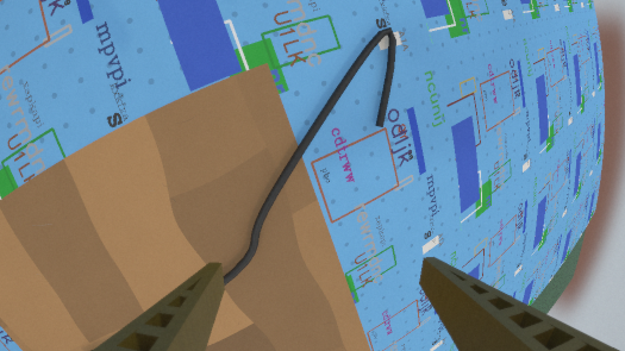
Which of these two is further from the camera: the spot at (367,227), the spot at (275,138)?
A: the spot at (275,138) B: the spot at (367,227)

B

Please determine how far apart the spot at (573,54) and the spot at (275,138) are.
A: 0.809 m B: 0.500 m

B

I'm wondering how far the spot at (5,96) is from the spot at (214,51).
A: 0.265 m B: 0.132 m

B

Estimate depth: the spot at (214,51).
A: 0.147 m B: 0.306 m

A

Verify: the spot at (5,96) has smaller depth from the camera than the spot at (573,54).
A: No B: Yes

B

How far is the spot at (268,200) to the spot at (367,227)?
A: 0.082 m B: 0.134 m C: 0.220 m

A

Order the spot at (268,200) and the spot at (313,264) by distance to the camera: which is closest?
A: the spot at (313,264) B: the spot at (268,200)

B

